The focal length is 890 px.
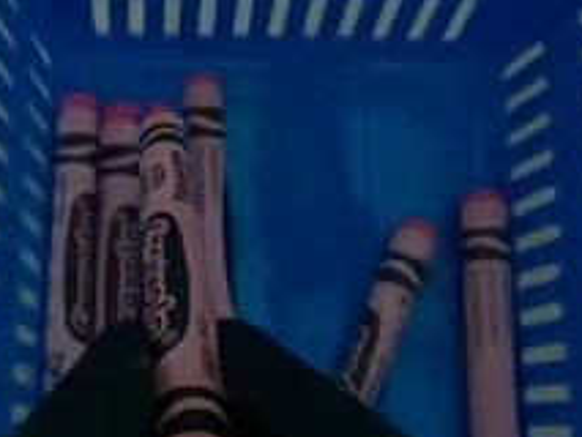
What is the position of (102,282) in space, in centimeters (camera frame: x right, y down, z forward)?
(-3.6, 1.2, 16.5)

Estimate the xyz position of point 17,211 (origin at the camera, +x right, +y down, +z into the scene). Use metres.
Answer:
(-0.047, -0.001, 0.149)

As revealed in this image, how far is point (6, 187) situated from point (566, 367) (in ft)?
0.331

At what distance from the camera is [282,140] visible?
0.185m

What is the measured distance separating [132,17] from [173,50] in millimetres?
13

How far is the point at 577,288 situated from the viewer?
0.164 m

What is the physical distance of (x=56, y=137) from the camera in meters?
0.171

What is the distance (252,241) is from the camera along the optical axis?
0.179m

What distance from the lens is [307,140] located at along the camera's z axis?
186 millimetres

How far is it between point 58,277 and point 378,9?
3.16 inches

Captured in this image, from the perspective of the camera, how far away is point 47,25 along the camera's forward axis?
16.6 cm

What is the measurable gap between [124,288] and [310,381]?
82 millimetres

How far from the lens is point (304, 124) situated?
18.6 centimetres

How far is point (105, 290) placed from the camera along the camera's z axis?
165 millimetres

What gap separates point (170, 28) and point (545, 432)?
0.103 m

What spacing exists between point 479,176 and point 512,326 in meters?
0.030

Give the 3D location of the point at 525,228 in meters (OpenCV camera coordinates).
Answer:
(0.043, 0.002, 0.179)

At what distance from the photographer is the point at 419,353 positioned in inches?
7.03
